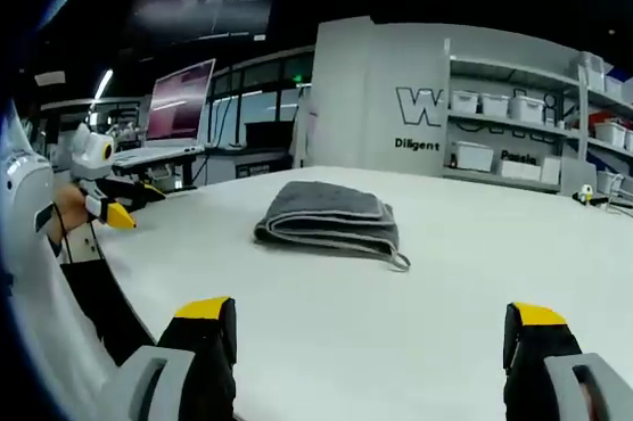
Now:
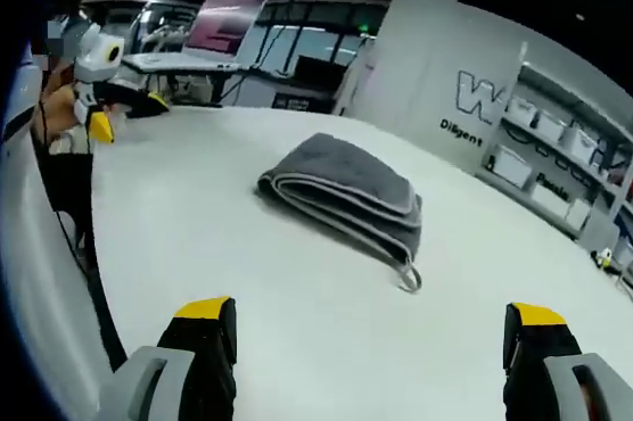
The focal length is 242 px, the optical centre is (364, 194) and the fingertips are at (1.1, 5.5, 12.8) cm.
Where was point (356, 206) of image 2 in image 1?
[338, 223]
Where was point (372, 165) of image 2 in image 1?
[341, 192]
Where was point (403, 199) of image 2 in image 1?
[374, 208]
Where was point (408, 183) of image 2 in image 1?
[374, 197]
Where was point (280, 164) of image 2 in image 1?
[268, 212]
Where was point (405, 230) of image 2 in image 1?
[383, 229]
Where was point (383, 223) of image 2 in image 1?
[363, 229]
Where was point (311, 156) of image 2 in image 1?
[290, 199]
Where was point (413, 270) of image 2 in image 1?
[400, 255]
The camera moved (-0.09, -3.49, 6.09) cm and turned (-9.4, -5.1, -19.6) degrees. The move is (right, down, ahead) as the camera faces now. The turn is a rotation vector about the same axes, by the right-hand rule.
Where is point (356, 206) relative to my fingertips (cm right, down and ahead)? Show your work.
Match in image 1: (338, 223)
Lens distortion: small
With the camera's turn undone = (338, 223) rotated by (9.4, 5.1, 19.6) degrees = (358, 177)
Parallax in y = 177 − 206 = -29 px
Pixels from centre = 177 − 194 = -17 px
Depth = (focal length × move down − pixels from centre × move ahead) / parallax = (242 × (-3.49) − (-17) × 6.09) / (-29) = (-844.58 − (-103.53)) / (-29) = -741.05 / (-29) = 25.6 cm
Right of the camera = (x − centre x) × depth / focal length = (356 − 364) × 25.6 / 242 = -0.8 cm
Down from the camera = (y − centre y) × depth / focal length = (206 − 194) × 25.6 / 242 = 1.3 cm
Offset = (right, down, depth) − fingertips = (-0.8, 1.3, 25.6) − (1.1, 5.5, 12.8) = (-1.9, -4.2, 12.8) cm
Would closing now pinch that exact spot? no
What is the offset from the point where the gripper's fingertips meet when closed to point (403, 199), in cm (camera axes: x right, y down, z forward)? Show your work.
Match in image 1: (374, 208)
Lens distortion: small
With the camera's turn undone = (374, 208) rotated by (9.4, 5.1, 19.6) degrees = (397, 175)
Parallax in y = 175 − 199 = -24 px
Pixels from centre = 175 − 194 = -19 px
Depth = (focal length × move down − pixels from centre × move ahead) / parallax = (242 × (-3.49) − (-19) × 6.09) / (-24) = (-844.58 − (-115.71)) / (-24) = -728.87 / (-24) = 30.4 cm
Right of the camera = (x − centre x) × depth / focal length = (403 − 364) × 30.4 / 242 = 4.9 cm
Down from the camera = (y − centre y) × depth / focal length = (199 − 194) × 30.4 / 242 = 0.6 cm
Offset = (right, down, depth) − fingertips = (4.9, 0.6, 30.4) − (1.1, 5.5, 12.8) = (3.8, -4.9, 17.6) cm
Would closing now pinch that exact spot? no
